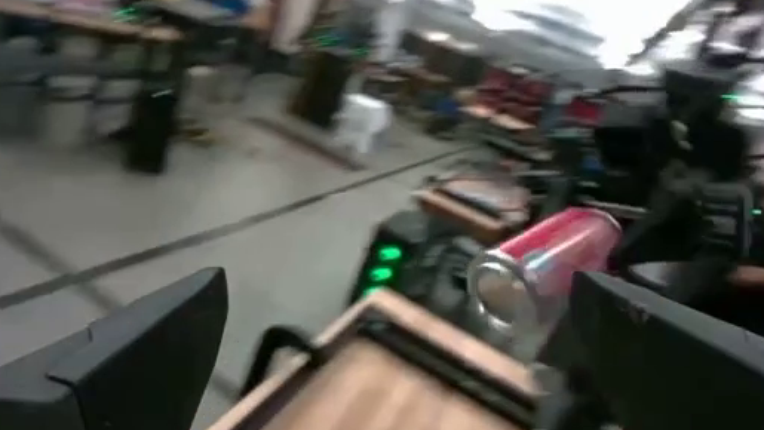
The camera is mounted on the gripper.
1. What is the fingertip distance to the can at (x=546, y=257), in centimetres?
21.6 centimetres.
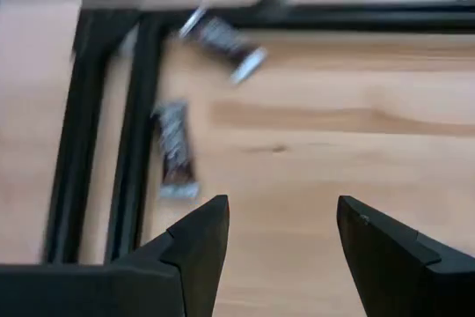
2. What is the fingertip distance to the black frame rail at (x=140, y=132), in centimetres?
19.6 centimetres.
